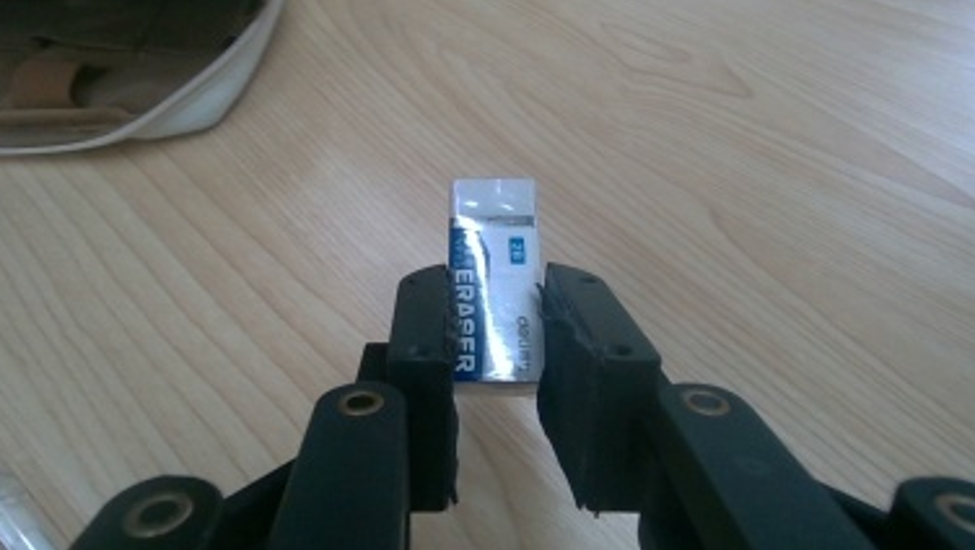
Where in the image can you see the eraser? [496, 281]
